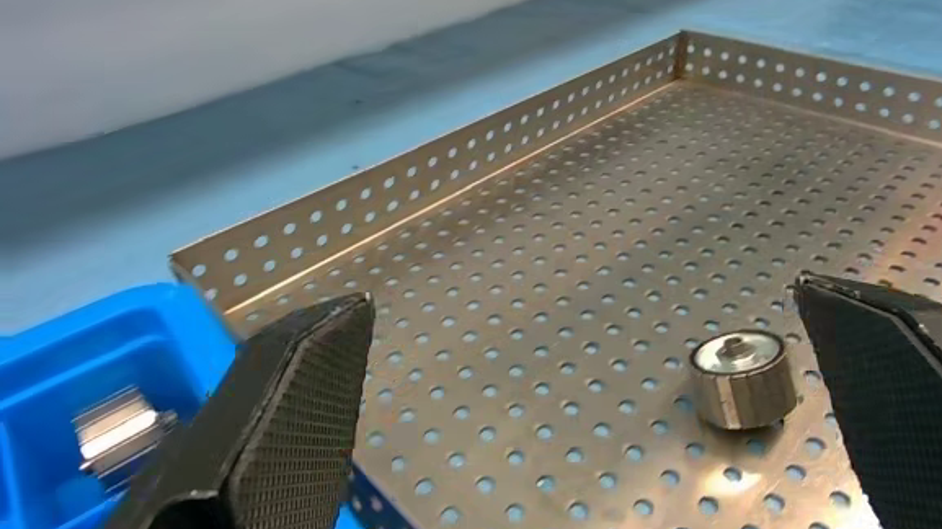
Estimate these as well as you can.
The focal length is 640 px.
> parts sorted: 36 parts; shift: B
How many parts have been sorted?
36 parts have been sorted.
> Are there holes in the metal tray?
Yes, the metal tray is covered in small round holes.
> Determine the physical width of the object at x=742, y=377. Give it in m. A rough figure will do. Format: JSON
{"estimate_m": 0.04}
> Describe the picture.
A gripper with two dark textured fingers is over a perforated metal tray holding a short metal cylinder, with a blue bin containing a metal part at the left.
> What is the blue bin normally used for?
It is normally used for holding and sorting small items.
